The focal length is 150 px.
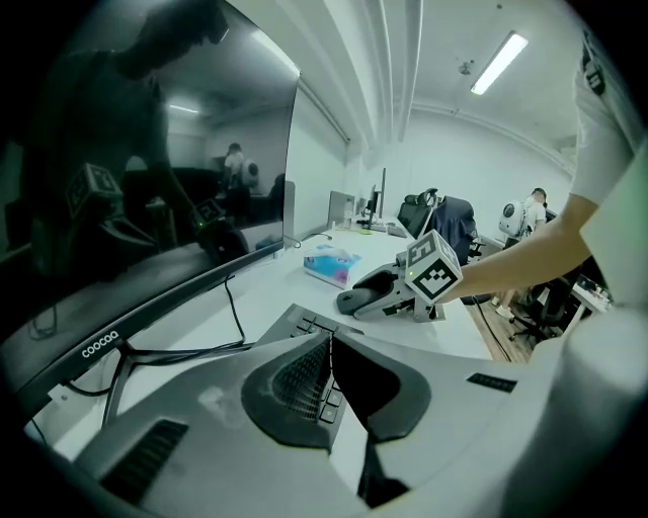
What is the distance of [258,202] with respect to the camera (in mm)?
218

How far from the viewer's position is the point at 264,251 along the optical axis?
26.1 cm

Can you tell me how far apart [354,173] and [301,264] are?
1.826m

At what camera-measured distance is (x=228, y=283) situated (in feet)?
1.099

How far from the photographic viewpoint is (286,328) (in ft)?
0.695

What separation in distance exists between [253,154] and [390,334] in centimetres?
35.5

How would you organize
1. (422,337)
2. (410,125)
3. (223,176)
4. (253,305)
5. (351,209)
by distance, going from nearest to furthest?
(223,176)
(422,337)
(253,305)
(351,209)
(410,125)

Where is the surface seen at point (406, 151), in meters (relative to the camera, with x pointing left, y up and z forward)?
(-1.407, 1.878, 2.170)

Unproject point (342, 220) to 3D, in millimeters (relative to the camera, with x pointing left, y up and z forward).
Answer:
(-118, 270, 1047)

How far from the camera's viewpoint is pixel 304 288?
0.356m

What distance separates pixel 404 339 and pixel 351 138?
2203mm

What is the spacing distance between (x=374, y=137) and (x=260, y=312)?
267.3 centimetres

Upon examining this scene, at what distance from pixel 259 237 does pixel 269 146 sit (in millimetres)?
148

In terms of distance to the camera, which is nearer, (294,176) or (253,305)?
(253,305)

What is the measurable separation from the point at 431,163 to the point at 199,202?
3190mm

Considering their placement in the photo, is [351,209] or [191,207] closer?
[191,207]

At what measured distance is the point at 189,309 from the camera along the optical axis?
238 mm

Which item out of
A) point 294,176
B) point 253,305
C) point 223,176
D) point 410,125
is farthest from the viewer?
point 410,125

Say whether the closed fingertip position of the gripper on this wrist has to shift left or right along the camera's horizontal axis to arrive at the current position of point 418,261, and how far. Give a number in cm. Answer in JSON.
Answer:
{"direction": "right", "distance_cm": 12.6}

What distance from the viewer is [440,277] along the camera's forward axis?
0.191 metres

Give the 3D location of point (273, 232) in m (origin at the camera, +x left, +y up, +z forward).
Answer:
(0.096, 0.049, 0.273)

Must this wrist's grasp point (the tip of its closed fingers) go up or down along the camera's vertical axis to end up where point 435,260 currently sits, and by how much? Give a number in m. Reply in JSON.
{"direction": "up", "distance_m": 0.051}

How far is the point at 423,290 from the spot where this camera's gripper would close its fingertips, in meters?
0.169

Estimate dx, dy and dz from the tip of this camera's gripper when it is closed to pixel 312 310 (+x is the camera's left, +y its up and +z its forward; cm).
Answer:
(3.4, -4.8, 18.1)

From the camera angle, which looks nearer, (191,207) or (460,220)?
(191,207)

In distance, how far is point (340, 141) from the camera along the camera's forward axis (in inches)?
60.00

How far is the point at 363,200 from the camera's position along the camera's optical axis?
7.308ft
